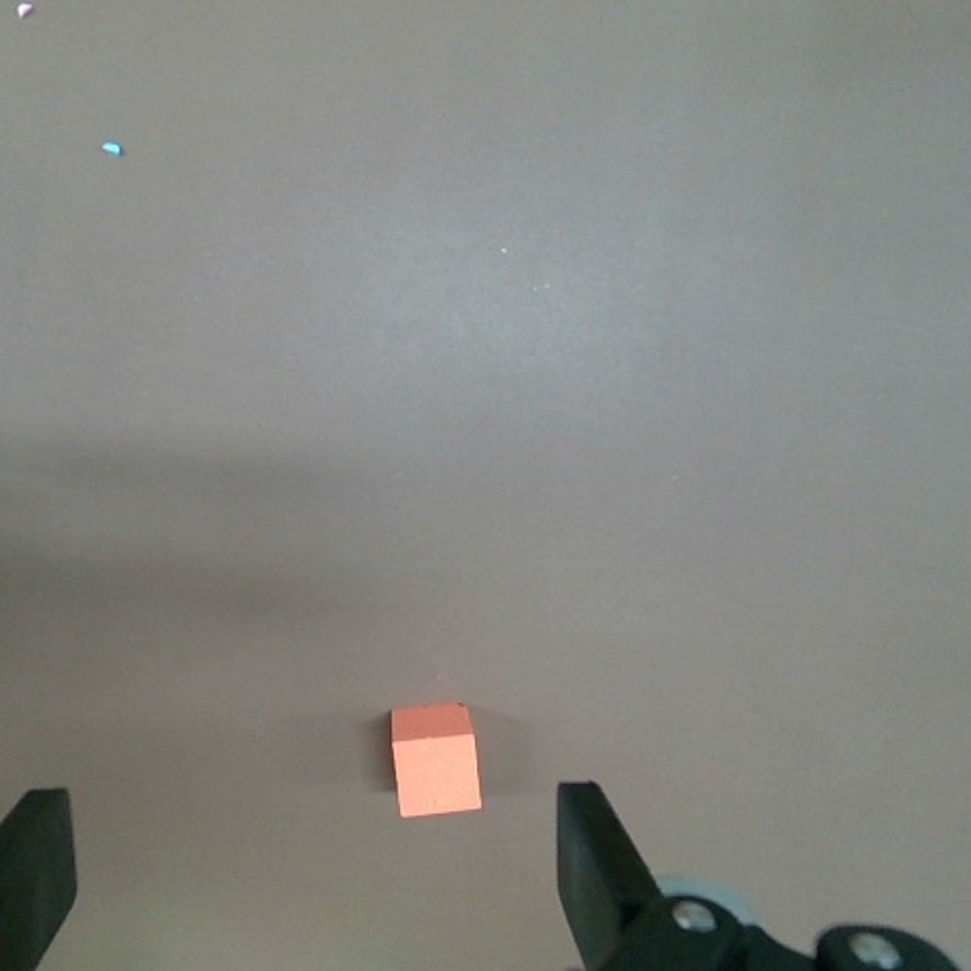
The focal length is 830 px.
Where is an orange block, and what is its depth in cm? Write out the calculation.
Location: (435, 759)
Endpoints: (430, 706), (441, 814)
Span in the image = sqrt((441 - 430)**2 + (814 - 706)**2) = 109 px
True span ~ 7.9 cm
Depth = focal length * true span / span in the image = 830 * 7.9 / 109 = 60.2 cm
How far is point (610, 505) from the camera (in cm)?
62.8
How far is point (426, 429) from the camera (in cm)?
61.7
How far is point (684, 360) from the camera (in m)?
0.61
